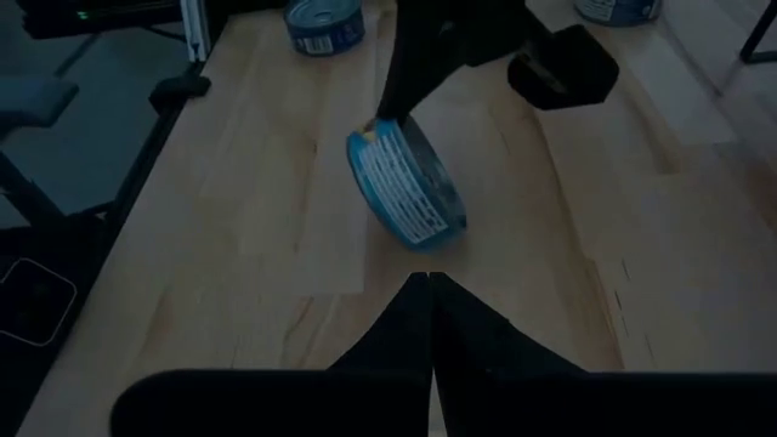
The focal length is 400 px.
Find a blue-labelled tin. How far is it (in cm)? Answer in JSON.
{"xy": [406, 186], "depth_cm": 20.1}
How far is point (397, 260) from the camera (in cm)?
25.8
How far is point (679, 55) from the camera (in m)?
0.35
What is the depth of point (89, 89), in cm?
45.8
